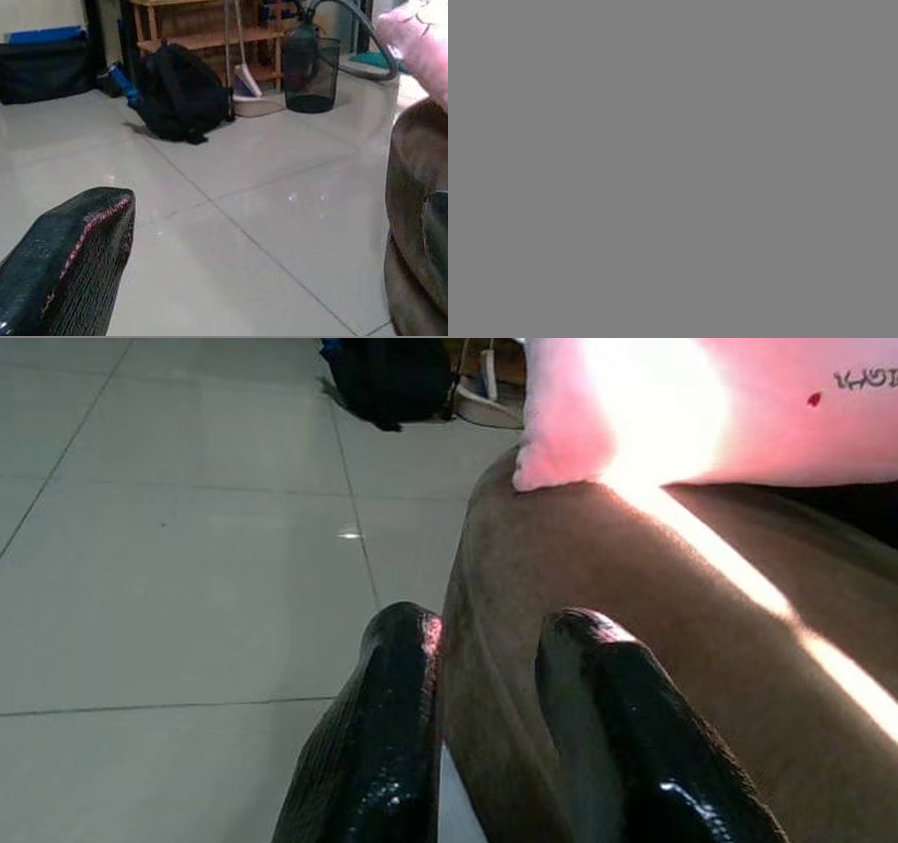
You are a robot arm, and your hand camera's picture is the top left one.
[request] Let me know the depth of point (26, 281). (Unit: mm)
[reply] approximately 64 millimetres
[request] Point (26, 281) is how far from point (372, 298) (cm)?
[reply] approximately 90.0 centimetres
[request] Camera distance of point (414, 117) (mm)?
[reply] approximately 654 millimetres
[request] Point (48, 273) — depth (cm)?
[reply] approximately 6.5 centimetres
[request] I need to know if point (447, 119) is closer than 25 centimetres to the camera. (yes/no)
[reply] no
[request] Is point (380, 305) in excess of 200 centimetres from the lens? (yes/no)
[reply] no
